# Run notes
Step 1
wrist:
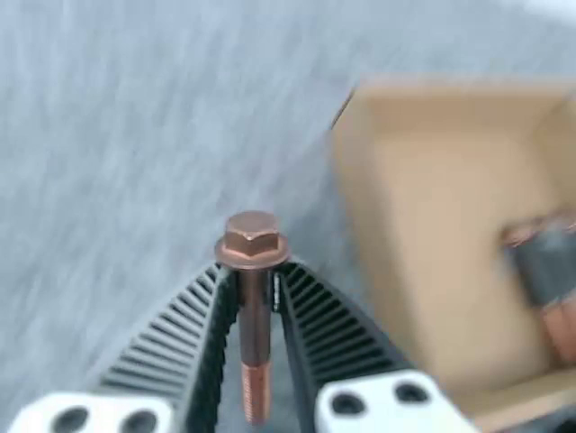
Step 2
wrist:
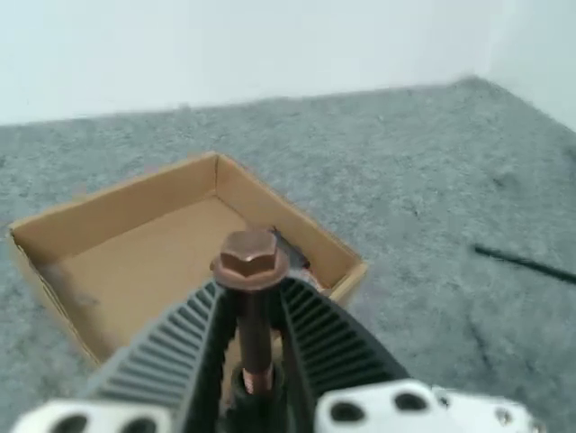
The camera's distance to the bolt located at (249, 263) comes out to 10.1 cm.
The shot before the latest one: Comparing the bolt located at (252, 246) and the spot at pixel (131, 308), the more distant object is the spot at pixel (131, 308).
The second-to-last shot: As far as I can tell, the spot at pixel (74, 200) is 19.1 cm from the camera.
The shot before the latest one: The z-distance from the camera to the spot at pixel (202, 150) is 21.7 cm.
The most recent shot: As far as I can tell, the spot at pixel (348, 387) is 8.0 cm from the camera.
